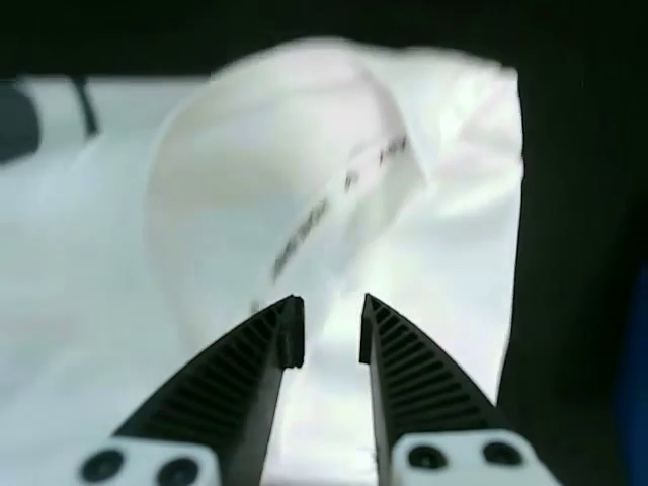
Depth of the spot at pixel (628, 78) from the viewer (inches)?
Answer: 6.3
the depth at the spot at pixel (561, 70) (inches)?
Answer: 6.3
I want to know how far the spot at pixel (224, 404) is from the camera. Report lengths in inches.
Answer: 3.5
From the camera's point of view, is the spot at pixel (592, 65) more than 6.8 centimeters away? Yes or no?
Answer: yes
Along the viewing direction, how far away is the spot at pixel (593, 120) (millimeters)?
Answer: 161
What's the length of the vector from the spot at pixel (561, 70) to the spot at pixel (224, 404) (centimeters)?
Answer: 15.4
